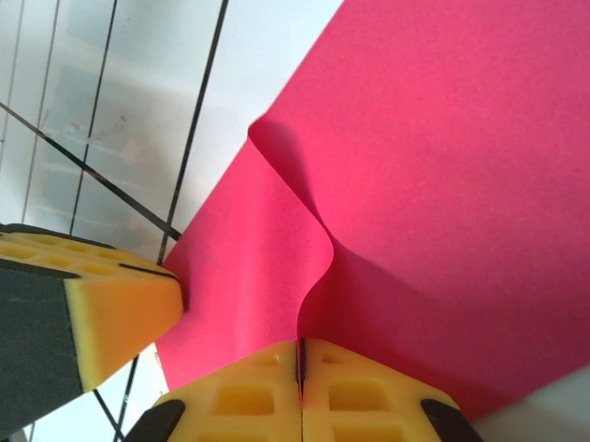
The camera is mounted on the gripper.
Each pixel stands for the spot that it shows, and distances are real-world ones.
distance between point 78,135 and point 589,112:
24.0 cm
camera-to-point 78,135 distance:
21.9 cm
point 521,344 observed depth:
6.8 cm
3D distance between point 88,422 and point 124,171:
13.2 cm
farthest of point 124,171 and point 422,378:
Point 124,171
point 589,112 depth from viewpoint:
6.4 cm
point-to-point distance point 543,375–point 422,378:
2.3 cm
